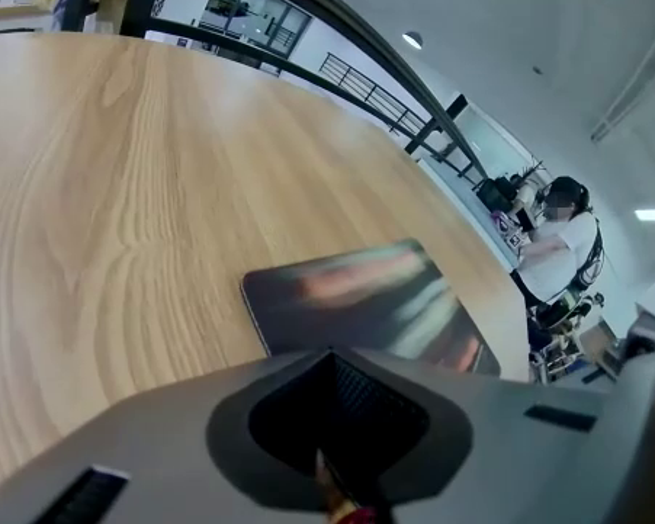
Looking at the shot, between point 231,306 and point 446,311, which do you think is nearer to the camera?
point 231,306

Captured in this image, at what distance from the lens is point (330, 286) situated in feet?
0.472

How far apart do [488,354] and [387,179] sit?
0.303 metres

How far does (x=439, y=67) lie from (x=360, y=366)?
6.547 meters

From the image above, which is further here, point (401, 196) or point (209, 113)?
point (401, 196)

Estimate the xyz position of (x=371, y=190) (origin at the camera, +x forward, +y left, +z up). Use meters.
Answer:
(0.280, -0.059, 0.095)

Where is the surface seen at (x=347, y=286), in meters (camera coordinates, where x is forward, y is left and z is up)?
(0.153, -0.014, -0.017)

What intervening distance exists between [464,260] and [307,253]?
315 millimetres

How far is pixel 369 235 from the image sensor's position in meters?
0.210

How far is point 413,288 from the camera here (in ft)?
0.656

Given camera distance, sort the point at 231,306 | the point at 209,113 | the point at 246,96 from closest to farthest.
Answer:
the point at 231,306
the point at 209,113
the point at 246,96

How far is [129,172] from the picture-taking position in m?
0.098

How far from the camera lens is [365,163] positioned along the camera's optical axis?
1.117 feet

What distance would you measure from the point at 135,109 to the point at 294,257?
18.8 centimetres

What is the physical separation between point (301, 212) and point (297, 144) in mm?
124

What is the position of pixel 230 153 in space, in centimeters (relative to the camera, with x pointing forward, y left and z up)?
(16.1, 8.3, 9.1)

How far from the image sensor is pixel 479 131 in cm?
440.3

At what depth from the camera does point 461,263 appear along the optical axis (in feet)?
1.069

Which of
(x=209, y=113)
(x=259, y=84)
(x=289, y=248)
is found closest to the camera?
(x=289, y=248)

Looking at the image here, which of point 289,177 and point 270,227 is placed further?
point 289,177

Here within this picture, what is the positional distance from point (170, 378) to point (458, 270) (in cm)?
34.4

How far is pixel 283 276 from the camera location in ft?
0.418

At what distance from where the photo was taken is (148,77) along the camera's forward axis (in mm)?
151
